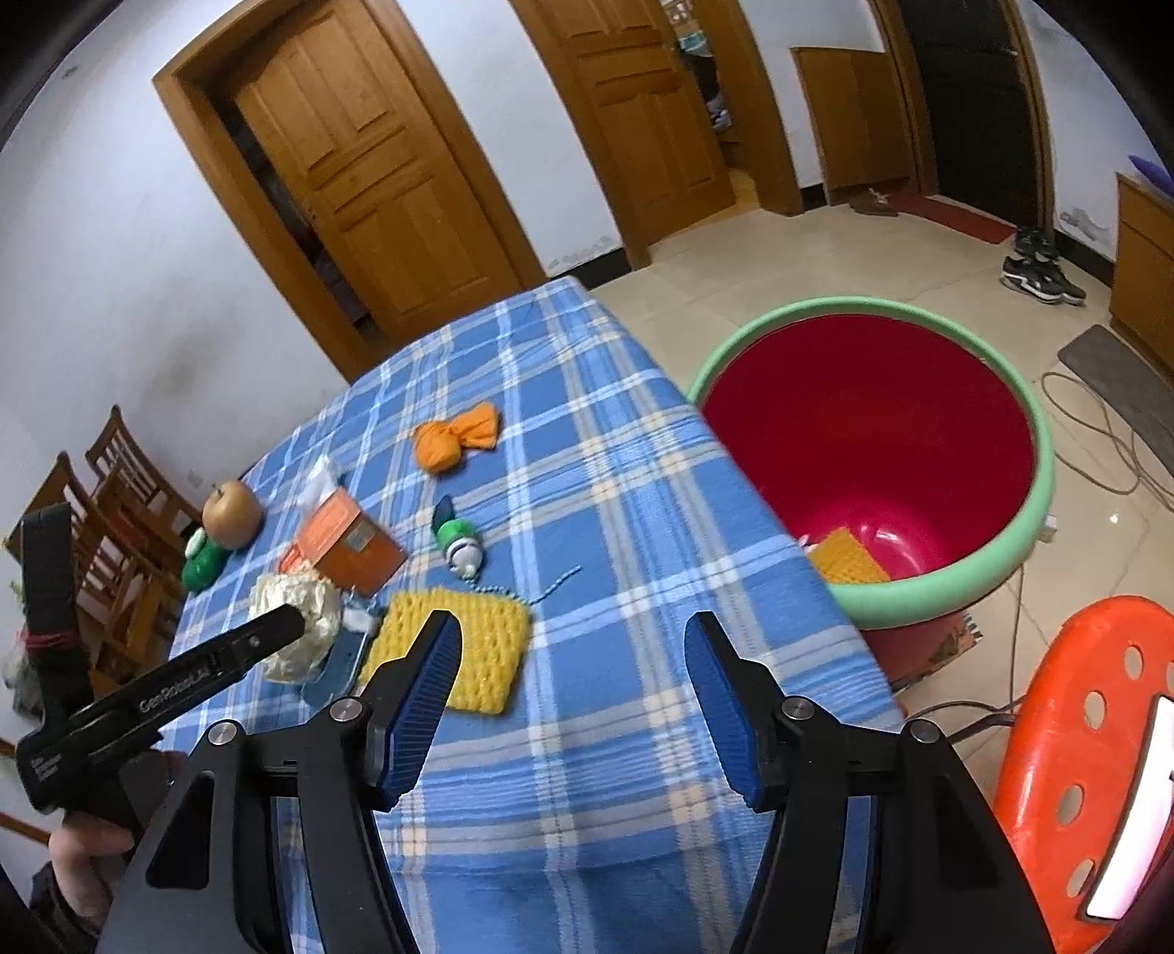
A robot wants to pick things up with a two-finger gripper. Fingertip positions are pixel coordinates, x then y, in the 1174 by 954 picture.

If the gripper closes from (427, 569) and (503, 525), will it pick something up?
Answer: Yes

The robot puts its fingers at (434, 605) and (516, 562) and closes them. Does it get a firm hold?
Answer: No

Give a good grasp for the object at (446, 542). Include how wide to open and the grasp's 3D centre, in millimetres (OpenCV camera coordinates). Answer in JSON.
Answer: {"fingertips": [[432, 569], [495, 524]], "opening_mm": 43, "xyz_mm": [-61, 24, 237]}

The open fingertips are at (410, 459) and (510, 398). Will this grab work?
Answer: Yes

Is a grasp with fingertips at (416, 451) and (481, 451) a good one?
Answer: Yes

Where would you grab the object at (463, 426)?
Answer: [[413, 466], [511, 412]]

